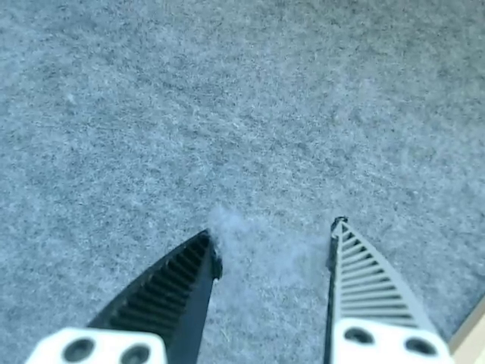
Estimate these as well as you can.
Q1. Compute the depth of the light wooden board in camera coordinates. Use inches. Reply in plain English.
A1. The camera sees the light wooden board at a depth of 6.2 inches.

